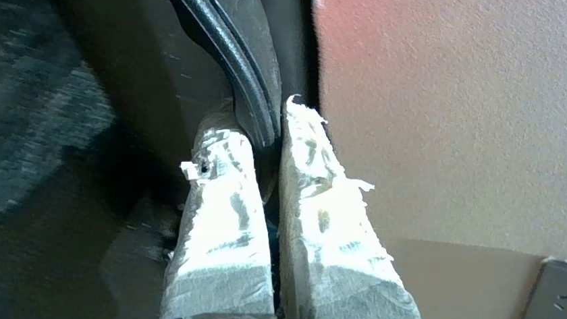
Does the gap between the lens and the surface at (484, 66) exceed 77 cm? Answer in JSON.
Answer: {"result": false}
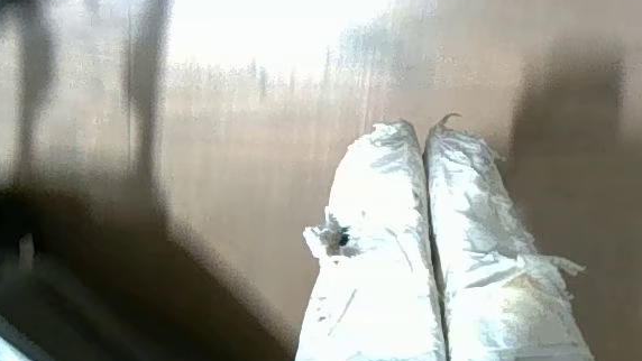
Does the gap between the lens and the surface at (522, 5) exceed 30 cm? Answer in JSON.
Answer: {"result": true}
